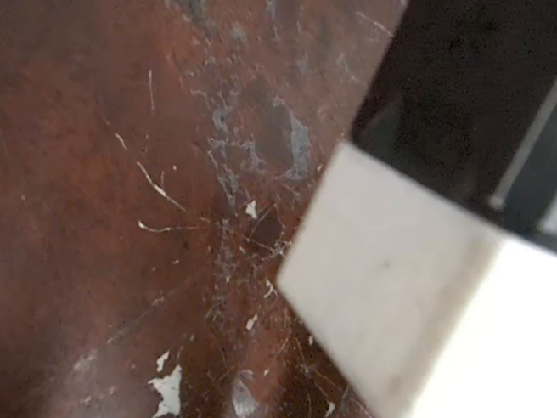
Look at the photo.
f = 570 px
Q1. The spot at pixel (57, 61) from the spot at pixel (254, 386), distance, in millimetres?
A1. 94 millimetres

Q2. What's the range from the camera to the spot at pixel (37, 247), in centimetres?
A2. 12.5 centimetres

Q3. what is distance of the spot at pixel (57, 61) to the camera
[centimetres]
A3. 13.2 centimetres

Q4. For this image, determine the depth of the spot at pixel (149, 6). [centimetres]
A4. 14.8 centimetres

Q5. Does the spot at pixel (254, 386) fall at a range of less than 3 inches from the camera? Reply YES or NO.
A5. NO

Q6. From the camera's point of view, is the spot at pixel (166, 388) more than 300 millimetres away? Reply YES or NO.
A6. NO

